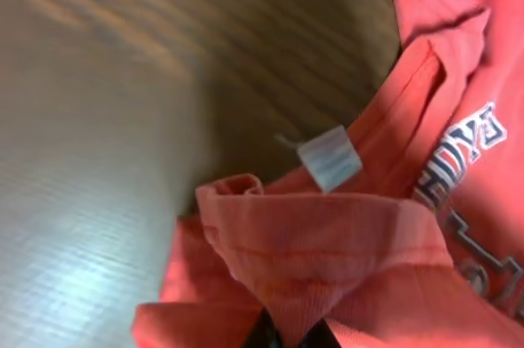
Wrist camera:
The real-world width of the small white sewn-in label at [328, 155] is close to 33 mm.
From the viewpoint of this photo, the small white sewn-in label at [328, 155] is 241 mm away.
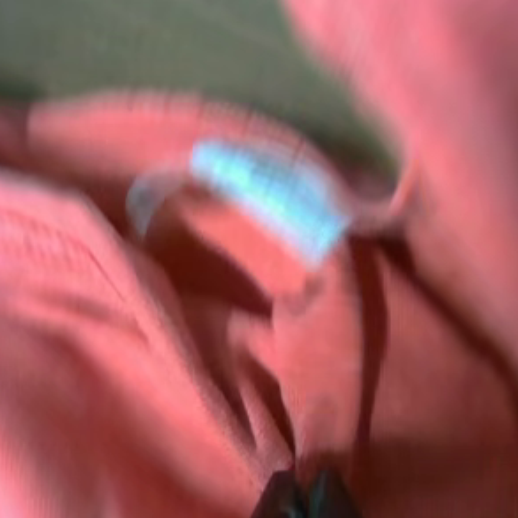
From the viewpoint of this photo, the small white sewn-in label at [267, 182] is 131 mm away.
